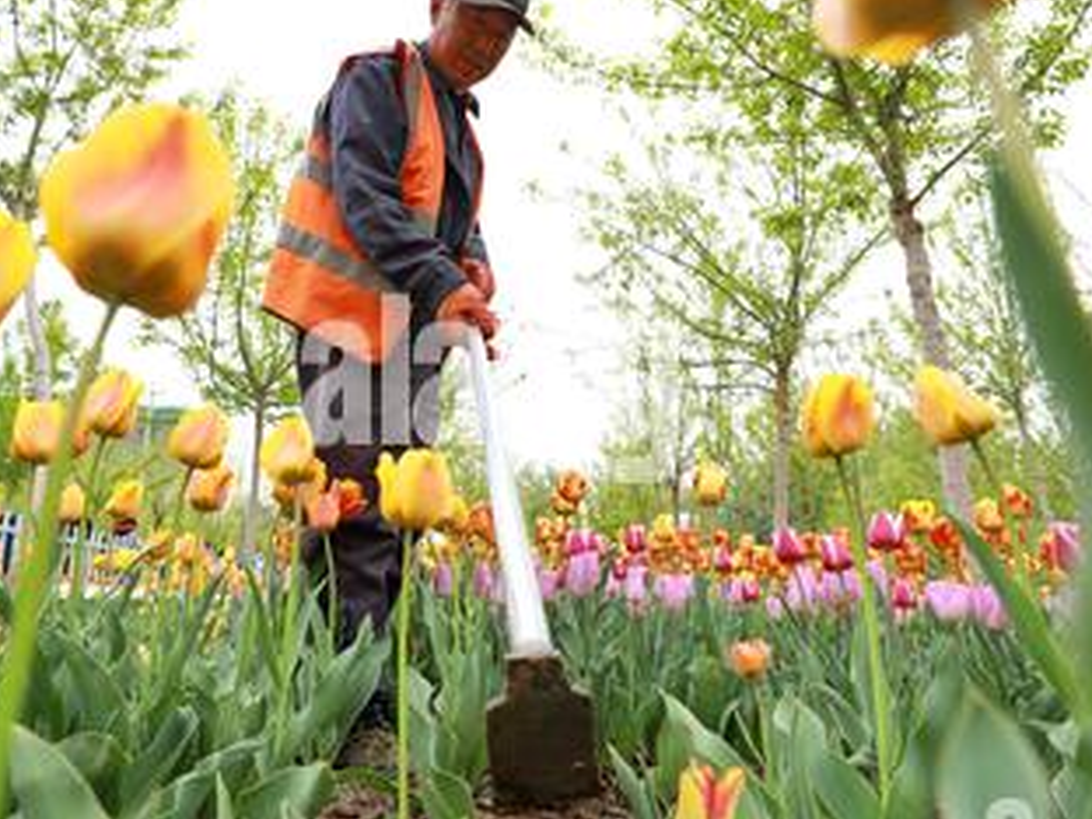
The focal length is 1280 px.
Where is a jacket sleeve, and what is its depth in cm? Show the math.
Position in the image: (383, 187)
Opposite edges: (348, 71), (425, 320)
Apparent size = √((425 − 348)² + (320 − 71)²) = 261 px
Real size ≈ 54.4 cm
Distance = focal length × real size / apparent size = 1280 × 54.4 / 261 = 266.8 cm
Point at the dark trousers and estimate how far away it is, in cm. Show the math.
Position in the image: (355, 453)
Opposite edges: (351, 642), (369, 365)
Apparent size = √((369 − 351)² + (642 − 365)²) = 278 px
Real size ≈ 59.2 cm
Distance = focal length × real size / apparent size = 1280 × 59.2 / 278 = 272.6 cm
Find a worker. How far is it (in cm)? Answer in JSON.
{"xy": [390, 257], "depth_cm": 258.5}
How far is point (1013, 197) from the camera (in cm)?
74.1
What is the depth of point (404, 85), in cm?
288.0
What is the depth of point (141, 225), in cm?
94.5
